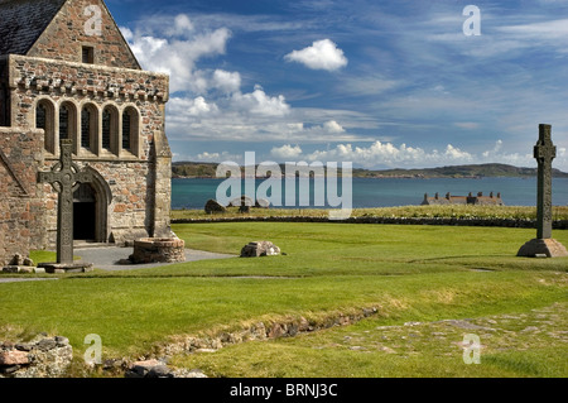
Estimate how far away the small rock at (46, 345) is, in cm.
1118.0
